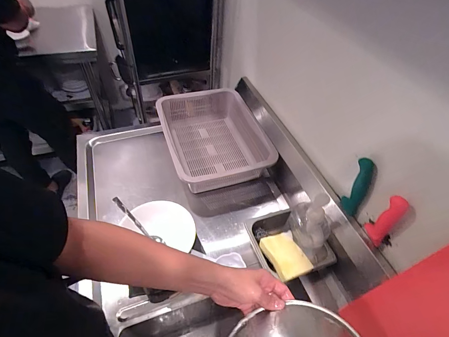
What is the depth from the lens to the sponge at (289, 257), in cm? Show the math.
Edge pixels: (269, 235), (297, 277)
Actual span parallel to the image plane ~ 10.6 cm
Span in the image = sqrt((297 - 269)**2 + (277 - 235)**2) = 50 px
Focal length ~ 270 px
Distance from the camera = focal length * actual span / span in the image = 270 * 10.6 / 50 = 57.2 cm
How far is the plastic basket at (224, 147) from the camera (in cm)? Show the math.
Edge pixels: (204, 90), (234, 184)
Actual span parallel to the image plane ~ 31.4 cm
Span in the image = sqrt((234 - 204)**2 + (184 - 90)**2) = 99 px
Distance from the camera = focal length * actual span / span in the image = 270 * 31.4 / 99 = 85.6 cm
